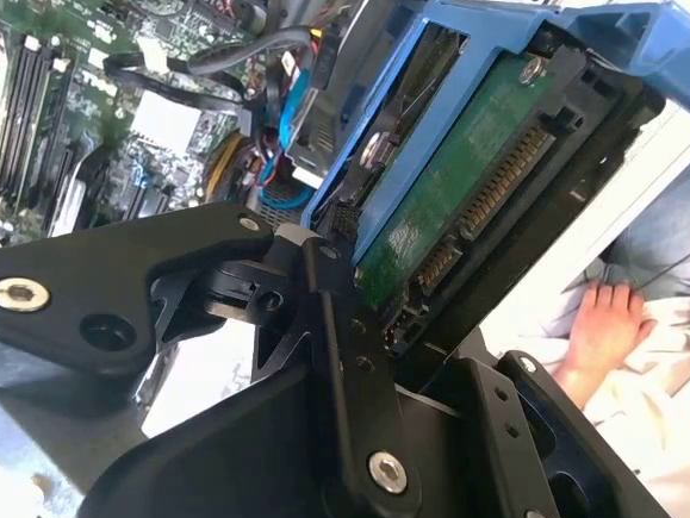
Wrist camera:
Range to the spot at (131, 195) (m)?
It's 0.423 metres away.

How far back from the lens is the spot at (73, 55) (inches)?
The depth is 14.3 inches.

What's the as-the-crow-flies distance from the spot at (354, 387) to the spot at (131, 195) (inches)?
That's roughly 15.9 inches.

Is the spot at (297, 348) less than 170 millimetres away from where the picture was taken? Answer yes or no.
yes

